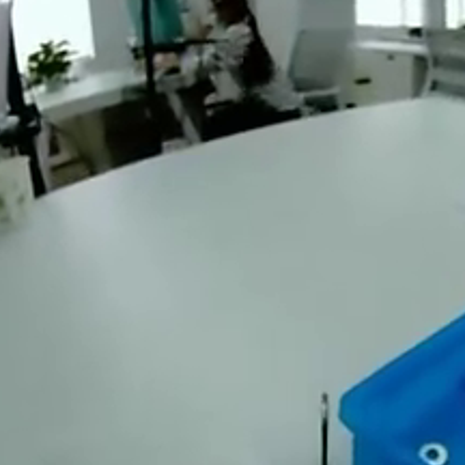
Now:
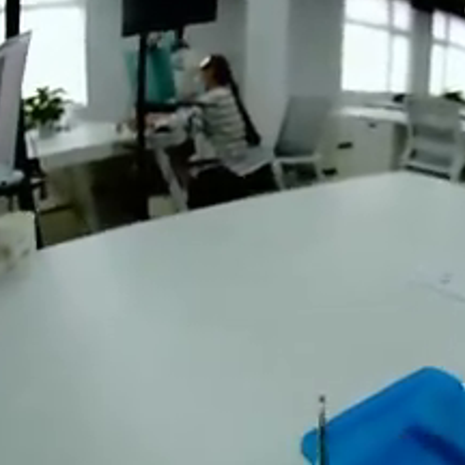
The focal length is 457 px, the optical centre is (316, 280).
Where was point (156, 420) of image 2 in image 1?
[166, 380]
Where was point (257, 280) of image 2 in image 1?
[279, 211]
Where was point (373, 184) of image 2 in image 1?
[401, 108]
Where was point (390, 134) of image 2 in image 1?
[410, 66]
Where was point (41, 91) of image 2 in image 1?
[45, 46]
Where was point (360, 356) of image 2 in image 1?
[403, 291]
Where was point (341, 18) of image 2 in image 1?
out of view
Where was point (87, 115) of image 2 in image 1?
[95, 65]
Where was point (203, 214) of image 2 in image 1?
[217, 145]
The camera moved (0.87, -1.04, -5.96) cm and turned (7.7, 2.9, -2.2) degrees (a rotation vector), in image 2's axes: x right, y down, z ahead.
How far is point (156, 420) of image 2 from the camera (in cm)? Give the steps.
Same point in image 1: (166, 380)
Lens distortion: too large to triangulate
Depth: about 31.8 cm
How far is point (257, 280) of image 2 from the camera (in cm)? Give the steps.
Same point in image 1: (279, 211)
Lens distortion: small
Without the rotation = (279, 211) rotated by (-7.7, -2.9, 2.2) degrees = (258, 271)
Disparity in y = 271 - 280 = -9 px, too small to triangulate
Depth: about 54.7 cm
